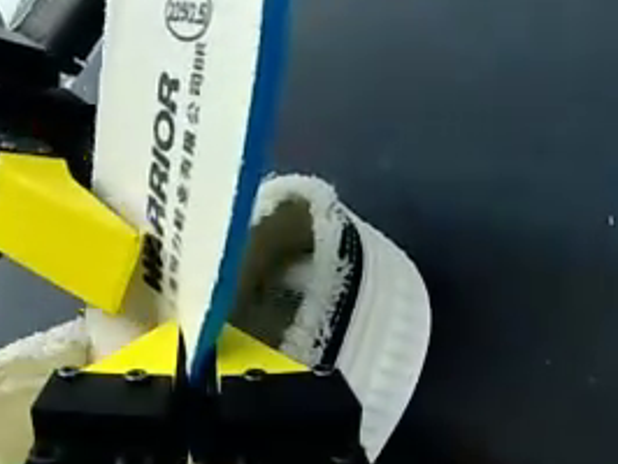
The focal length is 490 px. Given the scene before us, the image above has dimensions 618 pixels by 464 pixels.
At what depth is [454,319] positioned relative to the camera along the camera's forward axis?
150 millimetres

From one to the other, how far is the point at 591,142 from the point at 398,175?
7.6 cm

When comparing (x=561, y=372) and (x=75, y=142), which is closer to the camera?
(x=561, y=372)

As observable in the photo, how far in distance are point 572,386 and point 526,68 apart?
116 millimetres

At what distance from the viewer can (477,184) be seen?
16.5 centimetres

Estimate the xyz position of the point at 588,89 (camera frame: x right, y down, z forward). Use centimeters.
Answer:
(10.3, -4.4, 15.0)

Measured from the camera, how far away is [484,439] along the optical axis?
0.412ft

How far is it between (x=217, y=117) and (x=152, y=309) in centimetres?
5.0

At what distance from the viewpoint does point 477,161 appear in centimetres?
16.8

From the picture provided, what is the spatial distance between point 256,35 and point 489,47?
14.4 cm

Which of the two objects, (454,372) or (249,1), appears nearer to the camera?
(249,1)

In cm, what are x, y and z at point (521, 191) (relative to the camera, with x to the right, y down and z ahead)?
(7.2, -1.1, 15.3)

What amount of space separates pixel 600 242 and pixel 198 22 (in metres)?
0.126

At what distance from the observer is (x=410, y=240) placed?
0.565 feet

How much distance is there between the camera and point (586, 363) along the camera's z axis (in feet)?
0.386

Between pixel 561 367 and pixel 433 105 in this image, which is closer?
pixel 561 367

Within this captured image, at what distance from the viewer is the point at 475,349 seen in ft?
0.461

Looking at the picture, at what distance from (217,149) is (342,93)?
0.504ft

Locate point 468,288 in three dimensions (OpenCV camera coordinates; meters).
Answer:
(0.051, 0.019, 0.151)

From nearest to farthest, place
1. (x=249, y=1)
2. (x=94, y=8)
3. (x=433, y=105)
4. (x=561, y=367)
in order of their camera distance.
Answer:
1. (x=249, y=1)
2. (x=561, y=367)
3. (x=433, y=105)
4. (x=94, y=8)

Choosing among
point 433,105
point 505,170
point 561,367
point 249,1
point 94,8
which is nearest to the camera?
point 249,1

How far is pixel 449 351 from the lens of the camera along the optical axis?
14.5cm

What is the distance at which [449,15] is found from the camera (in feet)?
0.688
